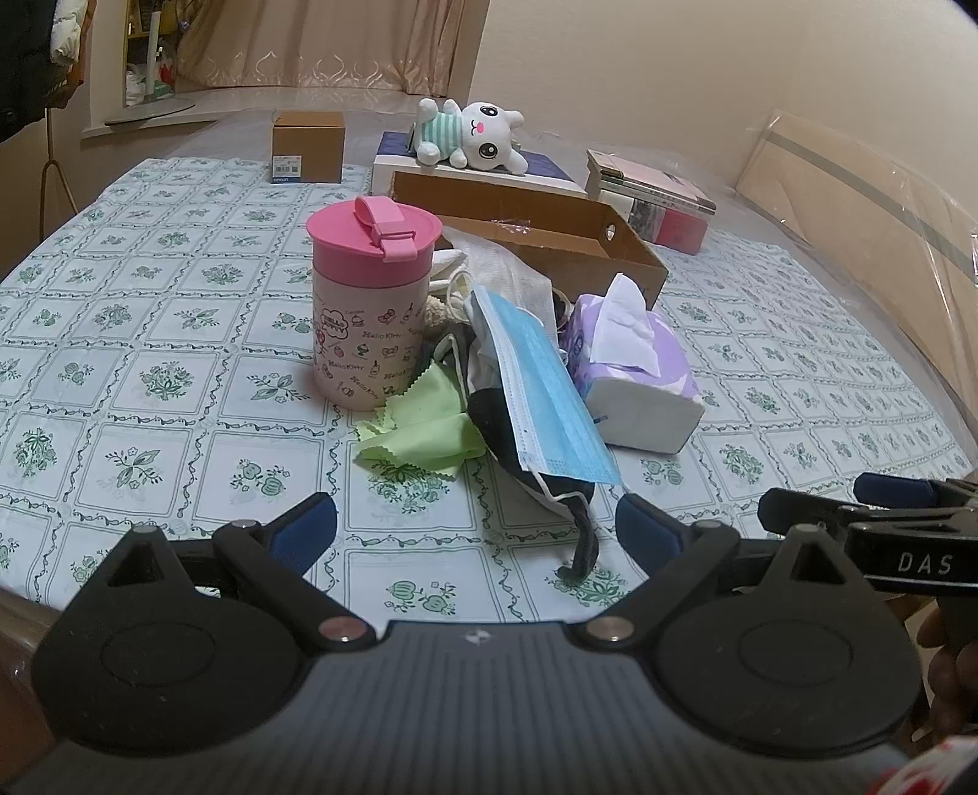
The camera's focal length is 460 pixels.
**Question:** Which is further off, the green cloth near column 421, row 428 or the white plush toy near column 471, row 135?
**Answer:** Probably the white plush toy.

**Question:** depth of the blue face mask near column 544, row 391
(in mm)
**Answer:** Estimated at 285 millimeters.

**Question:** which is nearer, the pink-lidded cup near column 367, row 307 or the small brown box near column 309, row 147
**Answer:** The closer one is the pink-lidded cup.

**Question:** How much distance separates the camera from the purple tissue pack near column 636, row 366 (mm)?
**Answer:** About 323 millimeters from the camera.

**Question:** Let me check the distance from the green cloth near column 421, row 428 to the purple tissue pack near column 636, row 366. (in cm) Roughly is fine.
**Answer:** Roughly 16 centimeters in a straight line.

